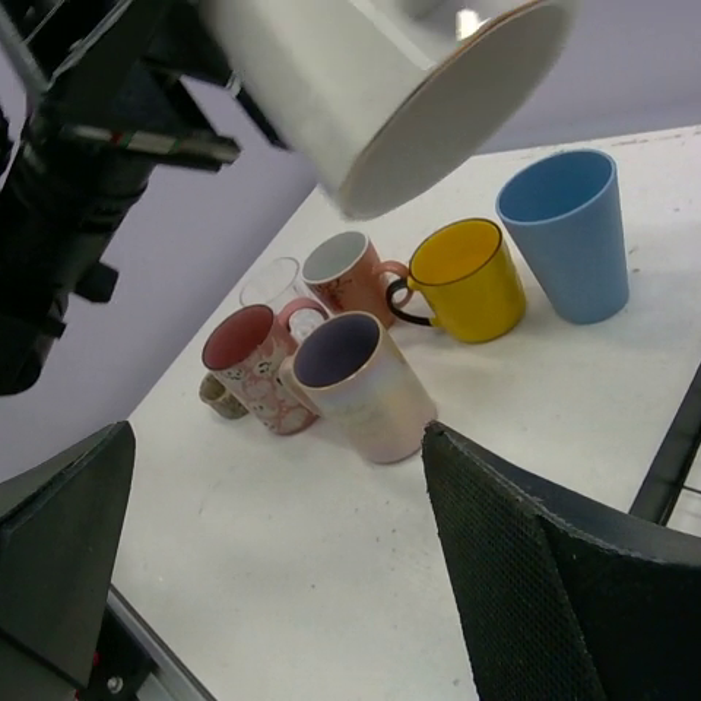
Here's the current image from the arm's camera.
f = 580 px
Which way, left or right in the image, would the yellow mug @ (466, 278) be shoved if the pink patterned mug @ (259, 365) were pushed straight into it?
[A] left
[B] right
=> B
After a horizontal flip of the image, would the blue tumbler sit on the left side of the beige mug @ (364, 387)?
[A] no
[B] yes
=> B
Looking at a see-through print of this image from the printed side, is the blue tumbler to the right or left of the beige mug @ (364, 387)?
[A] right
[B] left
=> A
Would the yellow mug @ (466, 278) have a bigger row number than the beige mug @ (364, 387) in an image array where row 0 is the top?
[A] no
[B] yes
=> A
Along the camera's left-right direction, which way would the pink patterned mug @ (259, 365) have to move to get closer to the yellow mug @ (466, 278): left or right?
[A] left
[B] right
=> B
